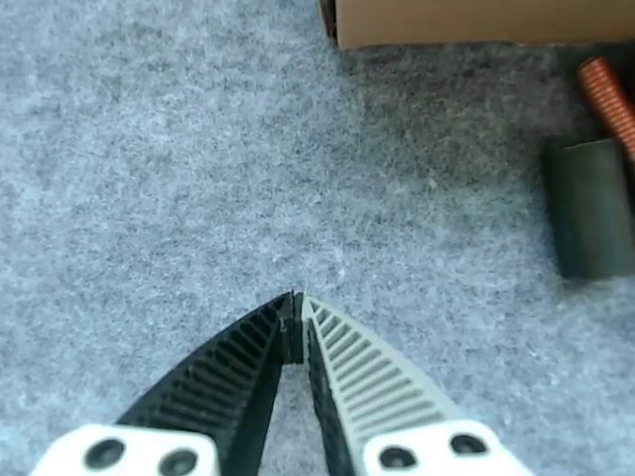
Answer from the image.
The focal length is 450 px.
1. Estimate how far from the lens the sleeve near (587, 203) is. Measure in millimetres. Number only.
108
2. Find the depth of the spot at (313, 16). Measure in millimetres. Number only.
126
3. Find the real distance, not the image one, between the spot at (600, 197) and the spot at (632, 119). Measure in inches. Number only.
0.9
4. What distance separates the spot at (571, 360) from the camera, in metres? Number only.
0.122
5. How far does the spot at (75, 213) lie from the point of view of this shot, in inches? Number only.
5.1
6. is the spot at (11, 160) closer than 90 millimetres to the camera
Nope.
